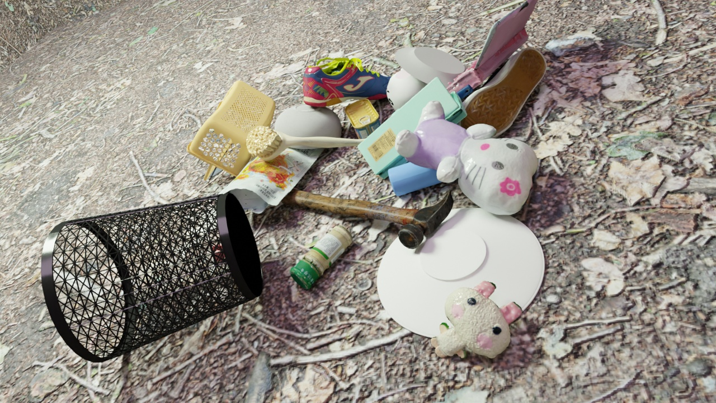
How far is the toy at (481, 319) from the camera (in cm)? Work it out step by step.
Edge pixels: (431, 344), (522, 310)
Physical span across the line of sight ≈ 11.4 cm
Span in the image = √((522 − 431)² + (344 − 310)²) = 97 px
Focal length ≈ 510 px
Depth = focal length × physical span / span in the image = 510 × 11.4 / 97 = 59.9 cm
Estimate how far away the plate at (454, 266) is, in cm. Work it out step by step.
Edge pixels: (376, 272), (544, 272)
Physical span across the line of sight ≈ 22.8 cm
Span in the image = 544 − 376 = 168 px
Depth = focal length × physical span / span in the image = 510 × 22.8 / 168 = 69.2 cm
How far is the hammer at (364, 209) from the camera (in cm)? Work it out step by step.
Edge pixels: (281, 200), (453, 203)
Physical span across the line of sight ≈ 28.2 cm
Span in the image = √((453 − 281)² + (203 − 200)²) = 172 px
Depth = focal length × physical span / span in the image = 510 × 28.2 / 172 = 83.6 cm
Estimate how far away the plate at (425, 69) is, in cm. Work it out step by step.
Edge pixels: (397, 51), (458, 75)
Physical span across the line of sight ≈ 13.2 cm
Span in the image = √((458 − 397)² + (75 − 51)²) = 66 px
Depth = focal length × physical span / span in the image = 510 × 13.2 / 66 = 102.0 cm
